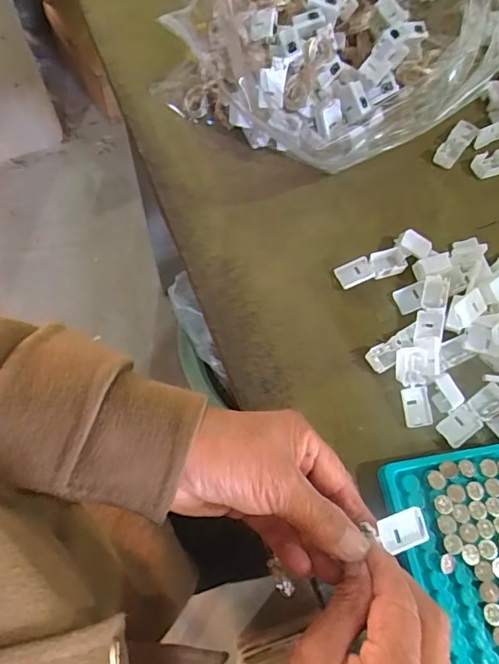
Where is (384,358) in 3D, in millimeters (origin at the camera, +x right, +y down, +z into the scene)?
(97, 19, 364)

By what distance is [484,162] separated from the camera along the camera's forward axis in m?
0.429

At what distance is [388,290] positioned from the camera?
0.387 metres

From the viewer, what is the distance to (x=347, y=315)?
1.245 feet

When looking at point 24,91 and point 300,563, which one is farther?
point 24,91

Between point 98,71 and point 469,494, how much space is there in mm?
1197

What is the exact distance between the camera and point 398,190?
430 mm

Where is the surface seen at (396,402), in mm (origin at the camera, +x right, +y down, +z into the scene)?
(103, 50, 354)

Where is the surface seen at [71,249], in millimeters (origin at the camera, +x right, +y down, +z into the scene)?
(-410, -189, 1183)

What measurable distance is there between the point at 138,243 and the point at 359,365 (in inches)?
35.39

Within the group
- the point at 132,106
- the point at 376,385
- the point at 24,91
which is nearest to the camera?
the point at 376,385

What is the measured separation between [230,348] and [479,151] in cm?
28.1

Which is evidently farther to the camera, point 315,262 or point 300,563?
point 315,262

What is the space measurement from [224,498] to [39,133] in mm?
1167

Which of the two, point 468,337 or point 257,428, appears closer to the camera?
point 257,428

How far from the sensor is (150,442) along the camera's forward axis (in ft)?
0.808

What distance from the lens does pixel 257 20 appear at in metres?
0.393

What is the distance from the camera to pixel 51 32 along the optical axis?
122.6 centimetres

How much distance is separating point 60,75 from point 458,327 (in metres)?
1.321

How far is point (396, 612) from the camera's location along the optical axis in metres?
0.227

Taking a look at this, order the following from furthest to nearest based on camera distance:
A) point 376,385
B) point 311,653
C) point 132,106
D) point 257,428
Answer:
point 132,106 > point 376,385 > point 257,428 > point 311,653

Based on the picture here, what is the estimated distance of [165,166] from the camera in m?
0.414

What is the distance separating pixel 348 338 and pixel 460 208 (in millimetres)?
159
